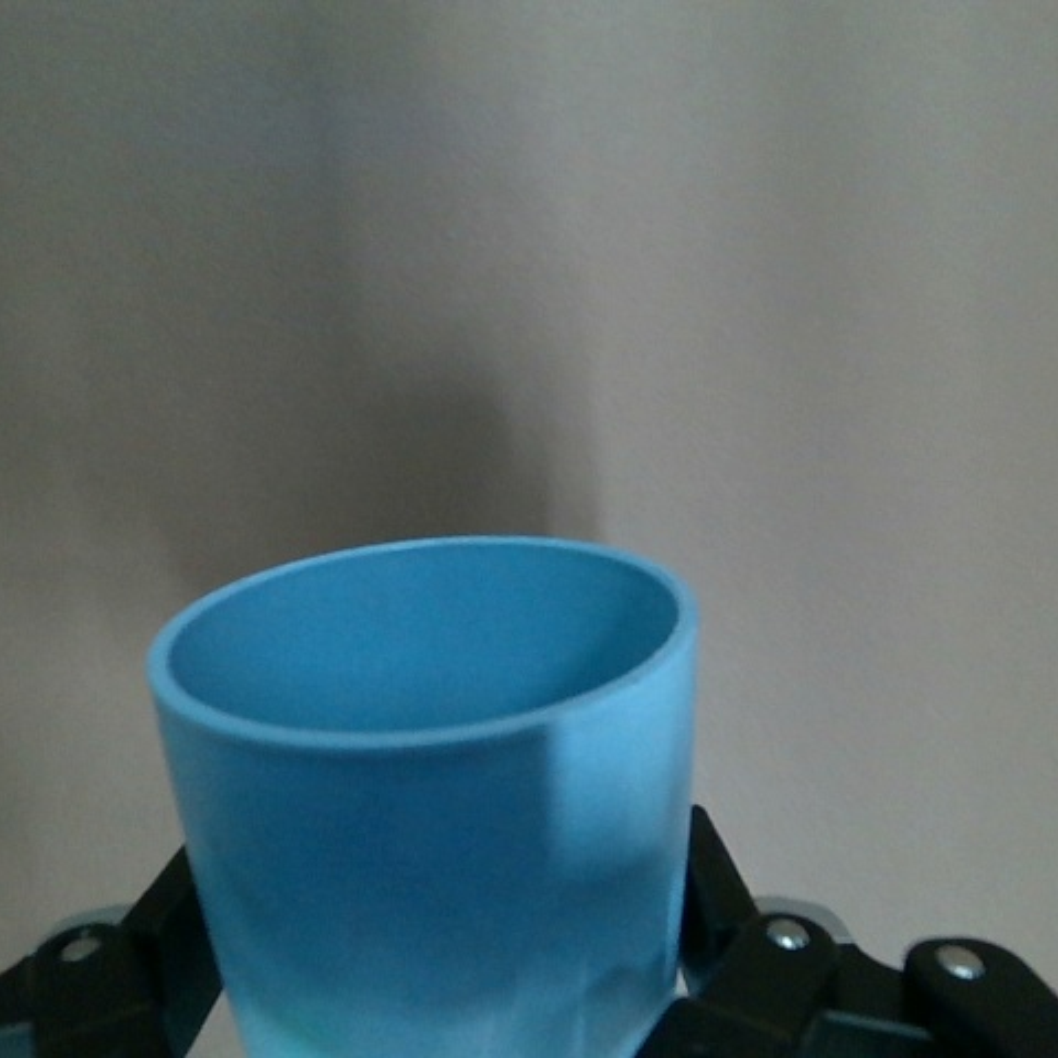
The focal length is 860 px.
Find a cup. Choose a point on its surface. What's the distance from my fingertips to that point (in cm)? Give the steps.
Where the fingertips would meet: pixel (460, 843), depth ≈ 16.4 cm
Cup: pixel (430, 737), depth ≈ 9.3 cm
Forward = object depth - fingertip depth = 9.3 - 16.4 = -7.1 cm
Right of the fingertips ≈ 0.1 cm
Down from the fingertips ≈ -3.8 cm
Distance = sqrt(forward^2 + right^2 + down^2) = sqrt((-7.1)^2 + 0.1^2 + (-3.8)^2) = 8.1 cm
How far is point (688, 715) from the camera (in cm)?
12.7
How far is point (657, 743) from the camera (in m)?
0.112
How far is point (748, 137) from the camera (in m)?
0.197
